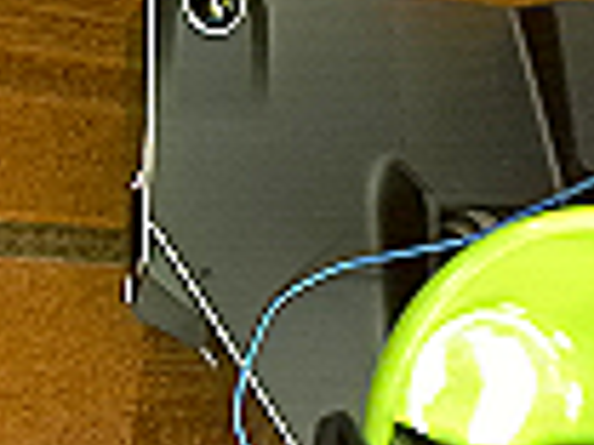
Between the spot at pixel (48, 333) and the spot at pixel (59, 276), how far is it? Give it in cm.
7.4 cm
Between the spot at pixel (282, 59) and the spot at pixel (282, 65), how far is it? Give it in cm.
0.5 cm
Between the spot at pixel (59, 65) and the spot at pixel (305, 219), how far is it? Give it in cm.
46.1 cm
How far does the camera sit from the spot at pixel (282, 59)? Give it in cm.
44.2 cm
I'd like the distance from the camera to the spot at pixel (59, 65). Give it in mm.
671 mm
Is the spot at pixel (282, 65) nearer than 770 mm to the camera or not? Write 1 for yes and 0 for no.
1
